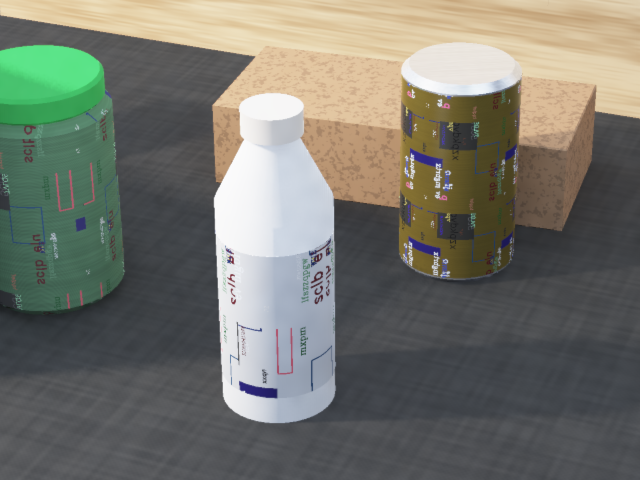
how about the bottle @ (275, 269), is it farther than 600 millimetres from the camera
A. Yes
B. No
A

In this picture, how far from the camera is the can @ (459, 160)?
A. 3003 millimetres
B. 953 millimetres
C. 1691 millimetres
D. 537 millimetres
B

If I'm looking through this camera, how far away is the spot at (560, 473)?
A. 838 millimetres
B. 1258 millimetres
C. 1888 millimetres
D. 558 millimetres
A

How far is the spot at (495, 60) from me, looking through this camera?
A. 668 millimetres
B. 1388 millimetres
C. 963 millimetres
C

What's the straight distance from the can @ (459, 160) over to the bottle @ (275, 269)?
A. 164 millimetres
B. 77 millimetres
A

